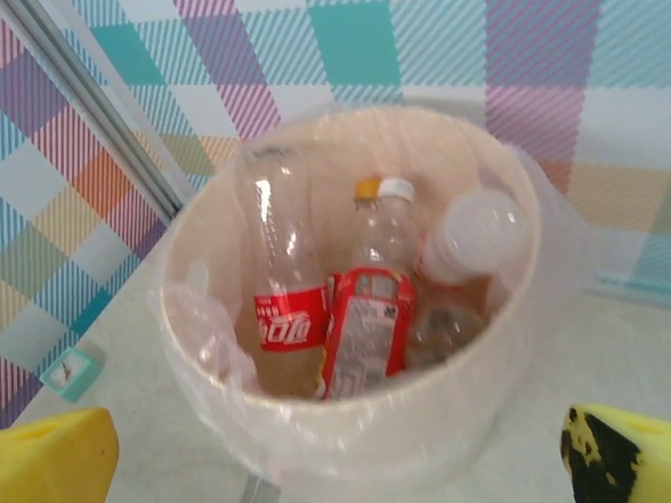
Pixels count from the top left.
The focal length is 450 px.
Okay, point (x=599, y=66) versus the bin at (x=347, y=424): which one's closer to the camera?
the bin at (x=347, y=424)
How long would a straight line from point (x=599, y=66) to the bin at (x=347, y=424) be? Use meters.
about 0.366 m
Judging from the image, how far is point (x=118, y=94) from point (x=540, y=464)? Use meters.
about 0.758 m
